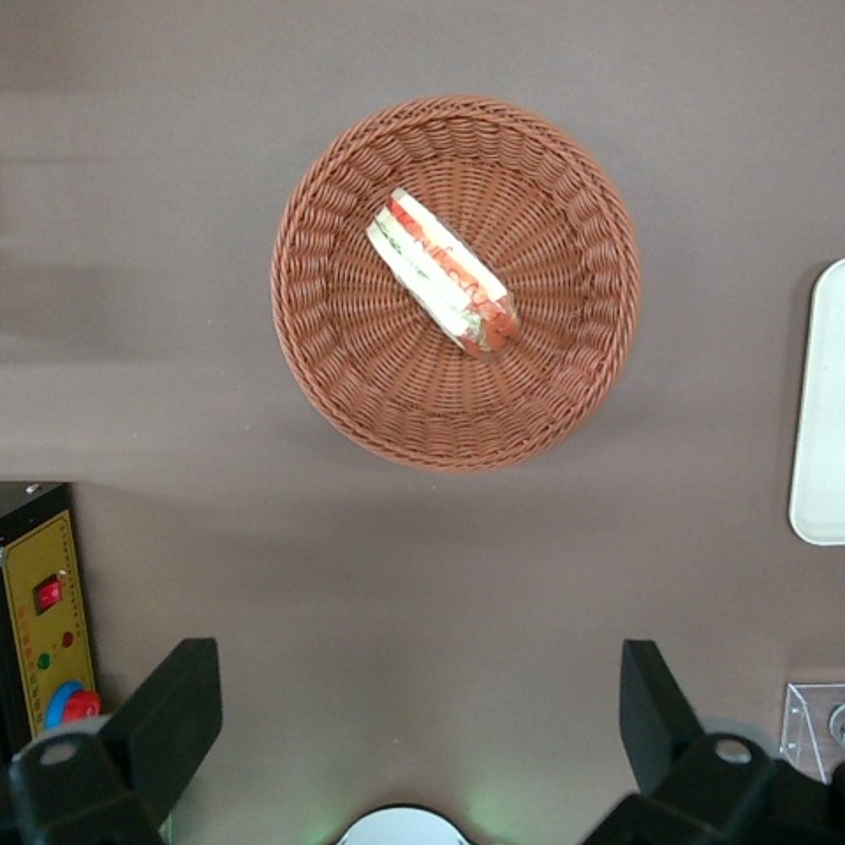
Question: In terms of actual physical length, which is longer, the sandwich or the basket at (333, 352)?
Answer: the basket

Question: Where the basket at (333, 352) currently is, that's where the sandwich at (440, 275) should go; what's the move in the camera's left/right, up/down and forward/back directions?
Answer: left by 9.7 centimeters / down by 4.6 centimeters / forward by 9.1 centimeters

